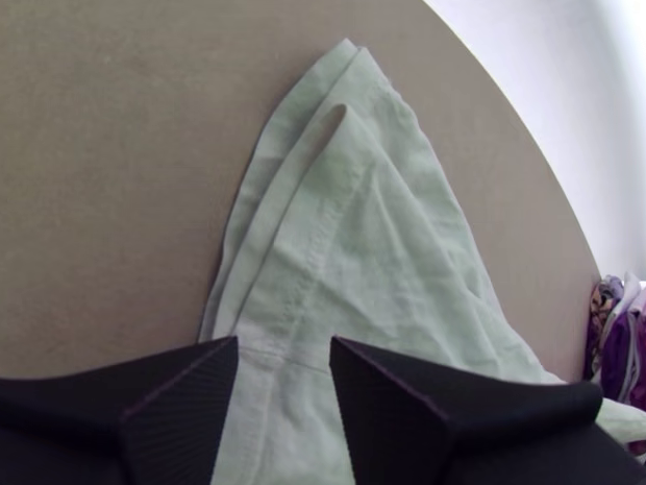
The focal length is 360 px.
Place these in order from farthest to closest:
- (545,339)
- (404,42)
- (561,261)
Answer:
(561,261) → (545,339) → (404,42)

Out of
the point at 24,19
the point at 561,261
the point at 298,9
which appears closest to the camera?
the point at 24,19

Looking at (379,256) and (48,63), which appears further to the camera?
(379,256)

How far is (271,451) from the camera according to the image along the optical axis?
0.426 ft

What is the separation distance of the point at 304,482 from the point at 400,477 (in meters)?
0.10

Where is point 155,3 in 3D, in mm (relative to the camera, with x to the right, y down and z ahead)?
(-68, -104, 117)

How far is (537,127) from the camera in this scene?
0.39 metres

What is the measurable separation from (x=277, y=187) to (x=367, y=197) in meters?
0.04

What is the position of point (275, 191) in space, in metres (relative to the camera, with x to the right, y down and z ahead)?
(-0.018, -0.020, 0.137)

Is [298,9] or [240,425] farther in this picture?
[298,9]

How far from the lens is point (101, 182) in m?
0.11

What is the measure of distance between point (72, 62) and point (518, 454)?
0.17m

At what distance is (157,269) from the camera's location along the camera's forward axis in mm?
117

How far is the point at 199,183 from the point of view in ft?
0.42

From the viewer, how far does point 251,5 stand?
0.14 m

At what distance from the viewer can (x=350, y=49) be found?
16.5 centimetres

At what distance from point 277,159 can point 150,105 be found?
5.6 cm

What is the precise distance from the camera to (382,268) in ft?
0.49

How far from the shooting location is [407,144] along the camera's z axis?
0.568 feet

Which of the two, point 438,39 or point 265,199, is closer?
point 265,199

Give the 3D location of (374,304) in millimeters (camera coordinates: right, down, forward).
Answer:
(22, 25, 147)

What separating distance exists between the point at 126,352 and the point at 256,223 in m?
0.07

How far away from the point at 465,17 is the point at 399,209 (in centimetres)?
29.6
